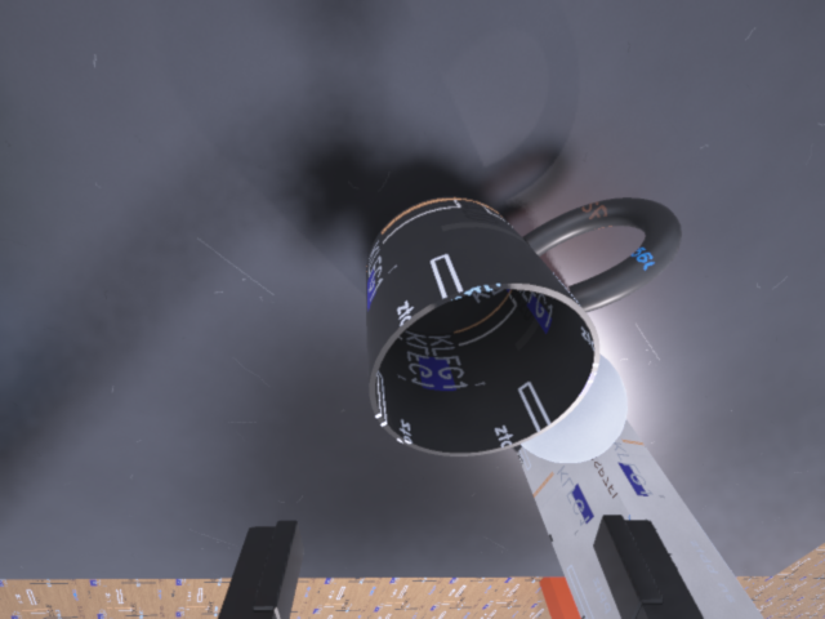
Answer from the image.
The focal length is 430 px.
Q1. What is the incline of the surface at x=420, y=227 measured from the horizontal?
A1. 88°

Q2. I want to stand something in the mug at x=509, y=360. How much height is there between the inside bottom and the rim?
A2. 0.065 meters

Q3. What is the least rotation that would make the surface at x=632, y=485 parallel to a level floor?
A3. 90°

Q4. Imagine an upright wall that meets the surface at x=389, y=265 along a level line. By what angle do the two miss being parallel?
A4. 2°

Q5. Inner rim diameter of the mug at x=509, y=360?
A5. 0.068 meters

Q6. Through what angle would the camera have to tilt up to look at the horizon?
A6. 54°

